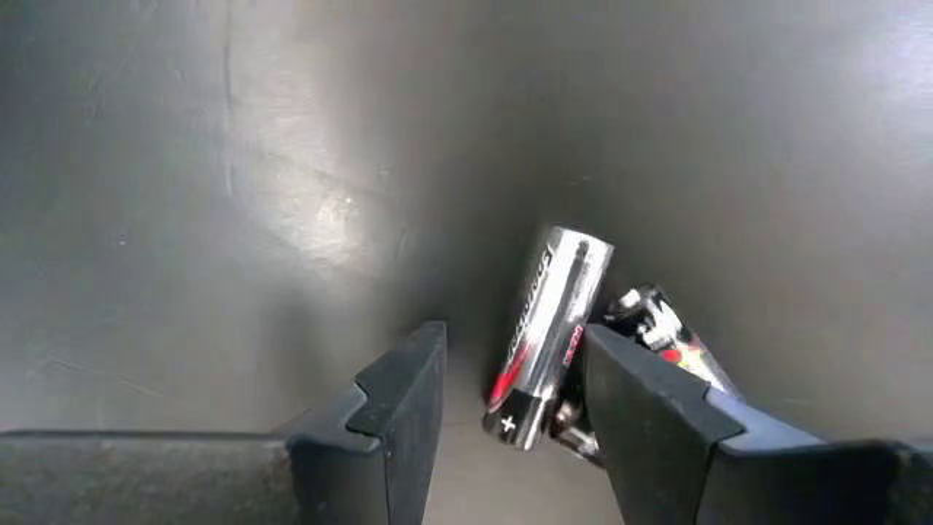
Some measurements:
> What's the span of the silver battery along its longest direction?
2.0 inches.
> need width of the silver battery
0.6 inches.
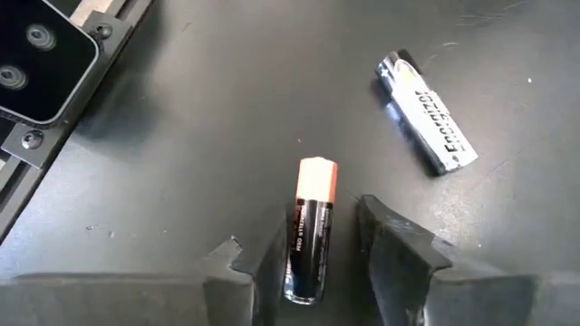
> What's the span of the copper-topped battery along its longest direction?
1.8 inches.
> need width of the copper-topped battery
0.5 inches.
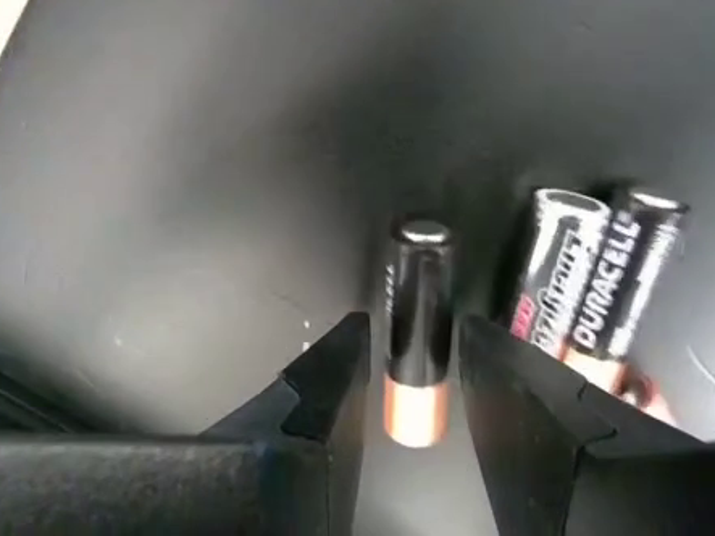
> need width of the battery
0.5 inches.
